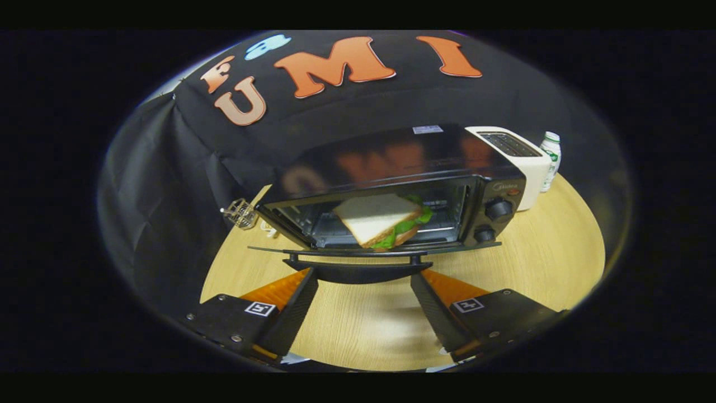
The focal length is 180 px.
**What is the depth value of the curved handle at (x=358, y=271)? Answer in a sentence.**
The camera sees the curved handle at (x=358, y=271) at a depth of 138mm.

**Determine the distance from the curved handle at (x=358, y=271) to the surface at (x=304, y=179). Answer in a sentence.**
The segment joining the curved handle at (x=358, y=271) and the surface at (x=304, y=179) has a length of 195mm.

**which one is more distant the black toaster oven at (x=392, y=168) or the surface at (x=210, y=157)
Answer in a sentence.**
Of the black toaster oven at (x=392, y=168) and the surface at (x=210, y=157), the camera is farther from the surface at (x=210, y=157).

**Estimate the extra distance from the camera to the surface at (x=407, y=204) compared with the surface at (x=304, y=293). Answer in a sentence.**
Subtracting the depth of the surface at (x=304, y=293) from that of the surface at (x=407, y=204) gives 172mm.

**Estimate how far the surface at (x=347, y=245) lies from the black toaster oven at (x=392, y=168) in the physical scene. Answer in a sentence.**
Between the black toaster oven at (x=392, y=168) and the surface at (x=347, y=245), the distance is 200mm.

**camera distance: the surface at (x=347, y=245) less than the surface at (x=236, y=111)? (Y/N)**
Y

**Please report the distance between the lens and the surface at (x=304, y=179). Answer in a sentence.**
In camera coordinates, the surface at (x=304, y=179) has a depth of 274mm.

